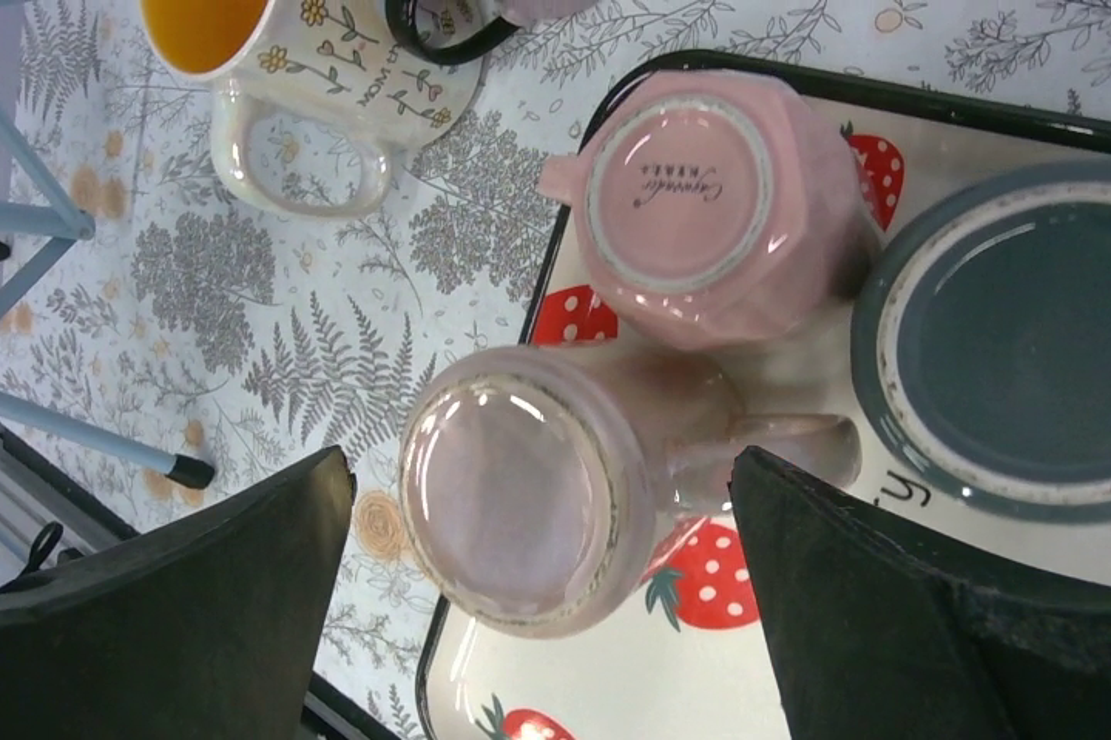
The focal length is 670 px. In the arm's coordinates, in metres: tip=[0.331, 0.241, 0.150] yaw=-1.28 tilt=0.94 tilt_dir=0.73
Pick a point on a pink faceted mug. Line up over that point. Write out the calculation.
Pink faceted mug: pixel (707, 185)
Going straight down, the gripper lands at: (591, 443)
Gap right in the picture ≈ 0.027 m
Gap up in the picture ≈ 0.064 m
Picture right, in the arm's axes = (cos(yaw), sin(yaw)) = (cos(-1.28), sin(-1.28)) = (0.287, -0.958)
Picture up, in the arm's axes = (-sin(yaw), cos(yaw)) = (0.958, 0.287)
Move = gap right * picture right + gap up * picture up = 0.027 * (0.287, -0.958) + 0.064 * (0.958, 0.287) = (0.069, -0.007) m
Target = tip + move = (0.331, 0.241) + (0.069, -0.007) = (0.400, 0.234) m
Distance to move = sqrt(0.069^2 + (-0.007)^2) = 0.069 m
Lined up before the move (within 0.02 m)? 0.069 >= 0.02, so no
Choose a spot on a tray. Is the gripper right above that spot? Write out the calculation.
Tray: pixel (658, 677)
Going straight down, the gripper lands at: (591, 443)
Gap right in the picture ≈ -0.026 m, after correcting for the viewing angle (in raw pixels, the point is right of the landing spot)
Gap up in the picture ≈ -0.122 m
Picture right, in the arm's axes = (cos(yaw), sin(yaw)) = (cos(-1.28), sin(-1.28)) = (0.287, -0.958)
Picture up, in the arm's axes = (-sin(yaw), cos(yaw)) = (0.958, 0.287)
Move = gap right * picture right + gap up * picture up = -0.026 * (0.287, -0.958) + (-0.122) * (0.958, 0.287) = (-0.124, -0.010) m
Target = tip + move = (0.331, 0.241) + (-0.124, -0.010) = (0.207, 0.231) m
Distance to move = sqrt((-0.124)^2 + (-0.010)^2) = 0.124 m
Lined up (within 0.02 m)? 0.124 >= 0.02, so no
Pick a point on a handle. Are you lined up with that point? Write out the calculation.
Handle: pixel (239, 111)
Going straight down, the gripper lands at: (591, 443)
Gap right in the picture ≈ -0.154 m
Gap up in the picture ≈ 0.114 m
Picture right, in the arm's axes = (cos(yaw), sin(yaw)) = (cos(-1.28), sin(-1.28)) = (0.287, -0.958)
Picture up, in the arm's axes = (-sin(yaw), cos(yaw)) = (0.958, 0.287)
Move = gap right * picture right + gap up * picture up = -0.154 * (0.287, -0.958) + 0.114 * (0.958, 0.287) = (0.065, 0.180) m
Target = tip + move = (0.331, 0.241) + (0.065, 0.180) = (0.396, 0.421) m
Distance to move = sqrt(0.065^2 + 0.180^2) = 0.191 m
Lined up (within 0.02 m)? 0.191 >= 0.02, so no
